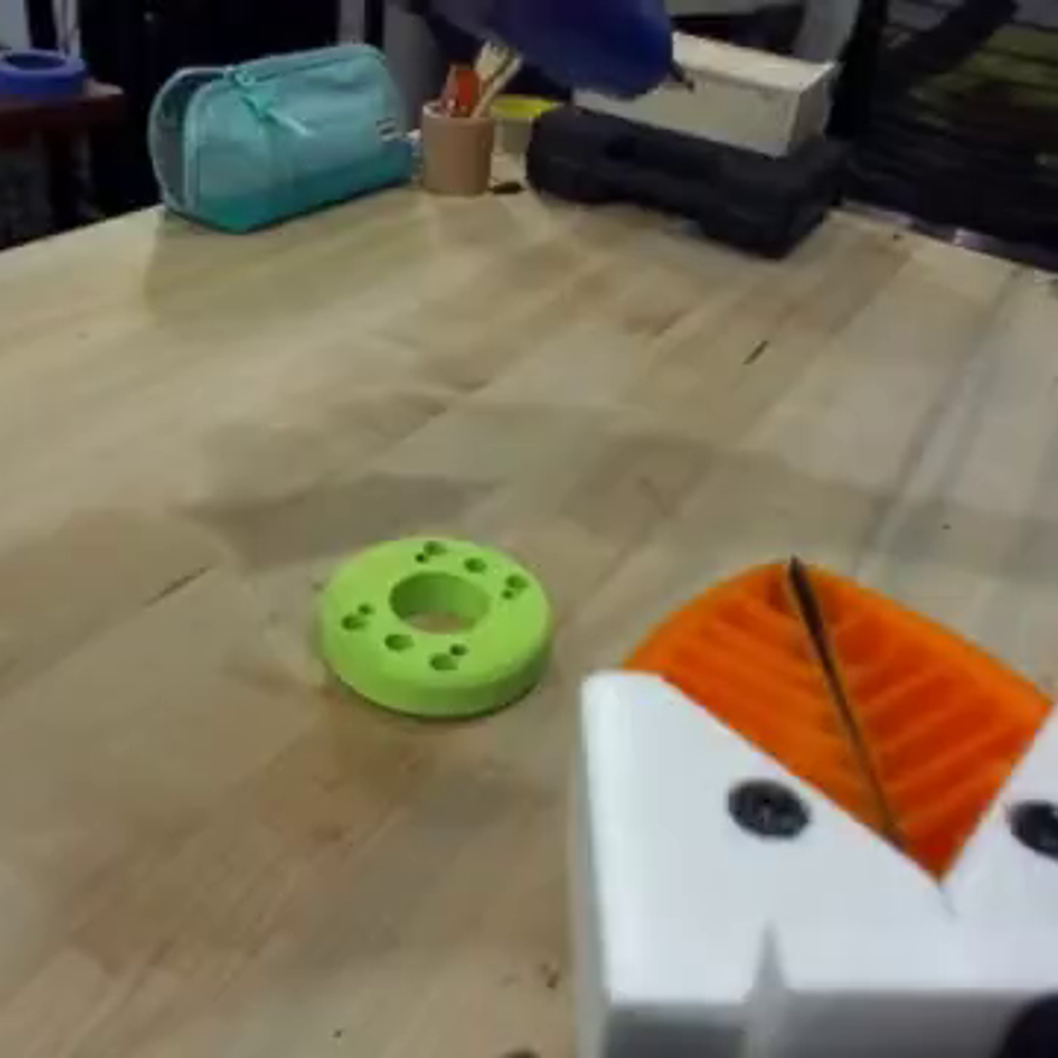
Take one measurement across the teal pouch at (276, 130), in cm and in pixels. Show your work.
Actual size ≈ 10.4 cm
Endpoints: (259, 63), (297, 214)
Size in pixels = sqrt((297 - 259)^2 + (214 - 63)^2) = 156 px
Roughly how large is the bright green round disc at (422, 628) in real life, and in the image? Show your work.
Actual size ≈ 8.4 cm
Endpoints: (321, 628), (548, 628)
Size in pixels = 548 - 321 = 227 px
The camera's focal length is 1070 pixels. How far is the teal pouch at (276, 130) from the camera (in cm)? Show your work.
Depth = focal length * actual size / size in pixels = 1070 * 10.4 / 156 = 71.3 cm
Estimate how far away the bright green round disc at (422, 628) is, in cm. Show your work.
Depth = focal length * actual size / size in pixels = 1070 * 8.4 / 227 = 39.6 cm
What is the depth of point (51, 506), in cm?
45.8
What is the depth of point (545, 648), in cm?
40.1
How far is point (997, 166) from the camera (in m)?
1.480
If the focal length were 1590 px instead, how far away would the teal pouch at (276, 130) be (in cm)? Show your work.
Depth = focal length * actual size / size in pixels = 1590 * 10.4 / 156 = 106.0 cm
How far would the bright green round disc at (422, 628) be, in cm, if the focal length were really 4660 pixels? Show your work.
Depth = focal length * actual size / size in pixels = 4660 * 8.4 / 227 = 172.4 cm
